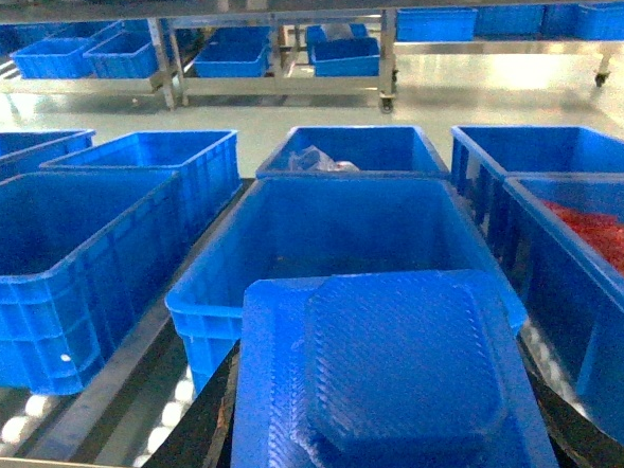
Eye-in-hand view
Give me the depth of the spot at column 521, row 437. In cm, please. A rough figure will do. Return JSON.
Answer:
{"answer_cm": 6}
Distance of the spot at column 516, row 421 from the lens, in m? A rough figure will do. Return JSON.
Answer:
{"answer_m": 0.06}
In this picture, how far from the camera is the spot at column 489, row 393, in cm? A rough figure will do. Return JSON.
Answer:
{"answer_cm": 6}
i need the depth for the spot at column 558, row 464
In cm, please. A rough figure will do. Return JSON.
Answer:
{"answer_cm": 6}
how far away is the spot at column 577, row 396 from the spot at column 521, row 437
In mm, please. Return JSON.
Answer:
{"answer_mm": 507}
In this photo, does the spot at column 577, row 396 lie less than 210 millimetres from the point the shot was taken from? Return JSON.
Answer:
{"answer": false}
